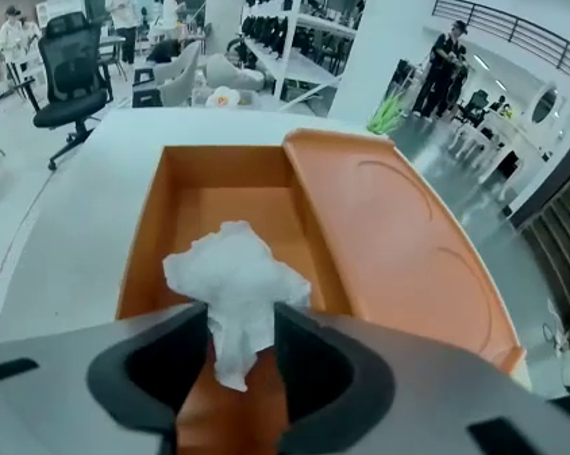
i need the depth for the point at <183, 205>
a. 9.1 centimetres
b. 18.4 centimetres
b.
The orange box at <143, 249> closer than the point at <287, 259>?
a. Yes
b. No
a.
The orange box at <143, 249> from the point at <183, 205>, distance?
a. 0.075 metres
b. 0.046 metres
a.
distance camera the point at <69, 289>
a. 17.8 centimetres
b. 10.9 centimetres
b.
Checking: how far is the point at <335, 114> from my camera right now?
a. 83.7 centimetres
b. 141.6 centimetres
b.
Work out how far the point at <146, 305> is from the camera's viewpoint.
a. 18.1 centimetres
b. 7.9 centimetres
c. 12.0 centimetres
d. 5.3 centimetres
c.
